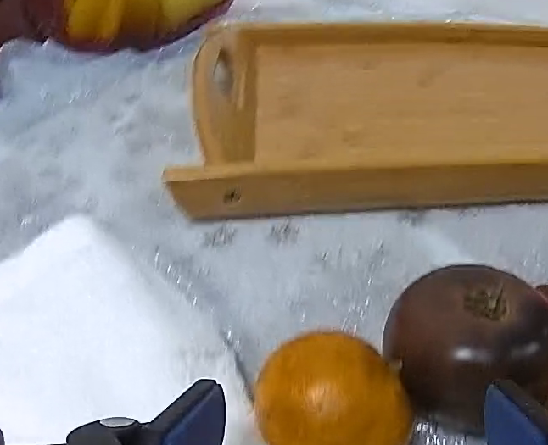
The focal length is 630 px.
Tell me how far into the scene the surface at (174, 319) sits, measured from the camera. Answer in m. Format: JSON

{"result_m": 0.223}

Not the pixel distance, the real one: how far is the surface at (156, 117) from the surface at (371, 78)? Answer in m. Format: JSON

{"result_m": 0.151}

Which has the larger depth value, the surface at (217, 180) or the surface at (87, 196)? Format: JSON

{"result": "surface at (87, 196)"}

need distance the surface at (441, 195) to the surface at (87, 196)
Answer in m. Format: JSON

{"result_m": 0.189}

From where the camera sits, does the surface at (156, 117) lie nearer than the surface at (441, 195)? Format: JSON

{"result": false}

